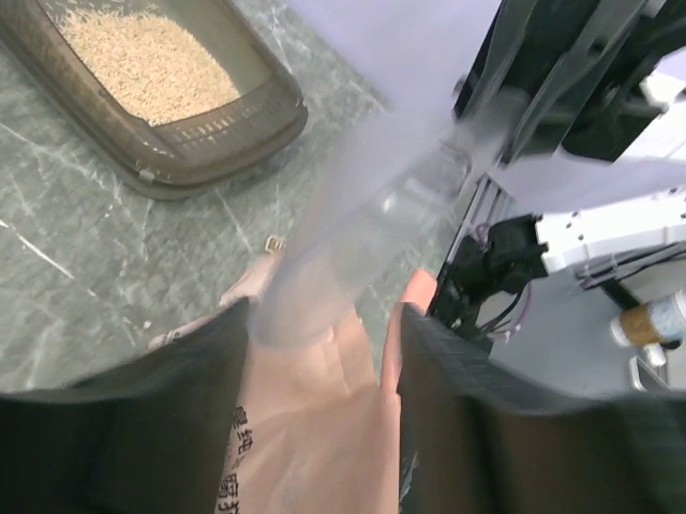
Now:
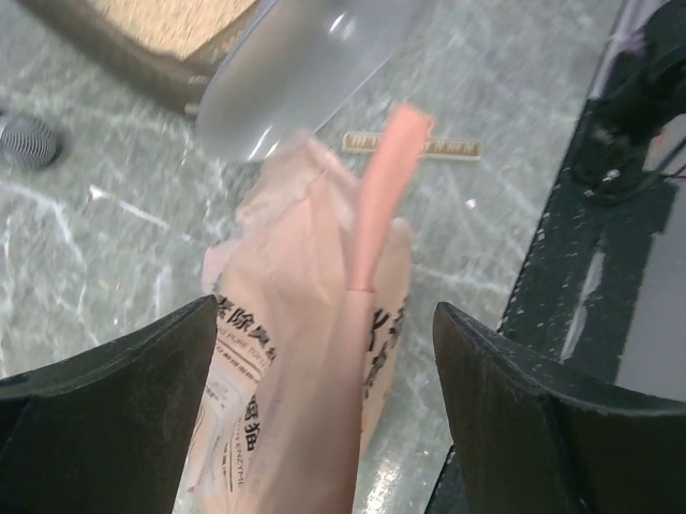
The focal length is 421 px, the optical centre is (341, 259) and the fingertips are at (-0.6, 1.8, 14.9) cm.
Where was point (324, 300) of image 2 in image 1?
[347, 396]
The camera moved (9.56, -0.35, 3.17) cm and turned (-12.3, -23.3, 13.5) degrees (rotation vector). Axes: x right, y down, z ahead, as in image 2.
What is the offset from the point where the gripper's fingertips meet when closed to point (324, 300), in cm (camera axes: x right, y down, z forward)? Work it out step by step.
In image 1: (347, 396)
Lens distortion: small
With the camera's turn undone = (347, 396) rotated by (12.3, 23.3, -13.5) degrees = (548, 283)
Shift in x = 548 − 324 = 224 px
Pixels from centre = 548 − 341 = 207 px
Depth = (focal length × move right − pixels from centre × move ahead) ÷ shift = (421 × 9.56 − 207 × 3.17) ÷ 224 = (4024.76 − 656.19) ÷ 224 = 3368.57 ÷ 224 = 15.0 cm
Right of the camera = (x − centre x) × depth ÷ focal length = (324 − 341) × 15.0 ÷ 421 = -0.6 cm
Down from the camera = (y − centre y) × depth ÷ focal length = (300 − 259) × 15.0 ÷ 421 = 1.5 cm
Offset = (right, down, depth) − fingertips = (-0.6, 1.5, 15.0) − (-0.6, 1.8, 14.9) = (0.0, -0.3, 0.1) cm
Between the fingers? yes
